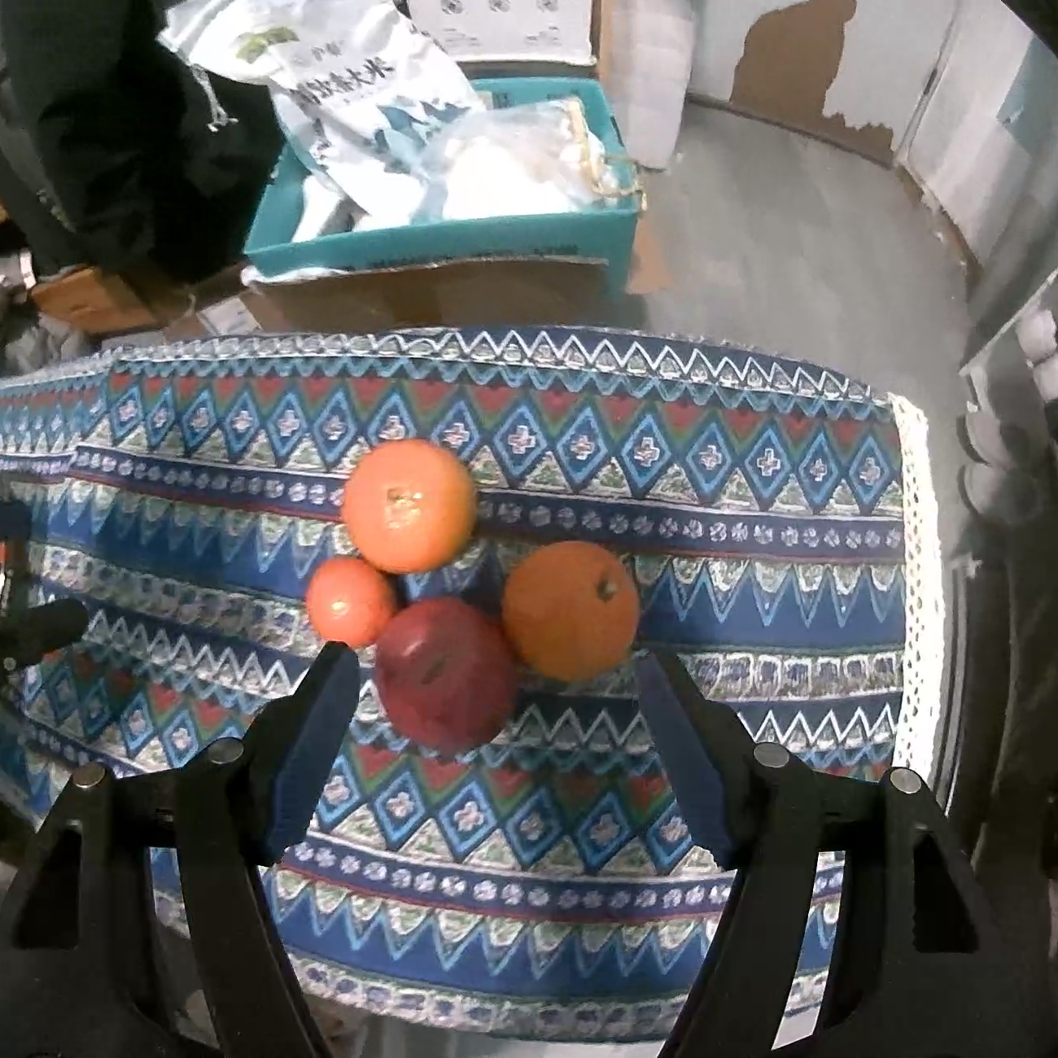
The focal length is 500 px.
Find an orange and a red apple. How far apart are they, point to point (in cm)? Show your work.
Orange: pixel (570, 608), depth ≈ 20.8 cm
Red apple: pixel (443, 662), depth ≈ 20.4 cm
Gap in the image plane ≈ 5.7 cm
Depth gap = 20.8 - 20.4 = 0.4 cm
Straight-line distance = √(gap in the image plane² + depth gap²) = √(5.7² + 0.4²) = 5.7 cm
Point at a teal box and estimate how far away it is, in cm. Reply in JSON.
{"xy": [601, 233], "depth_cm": 36.3}
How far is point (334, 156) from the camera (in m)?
0.367
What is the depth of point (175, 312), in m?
0.785
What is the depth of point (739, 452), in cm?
26.2
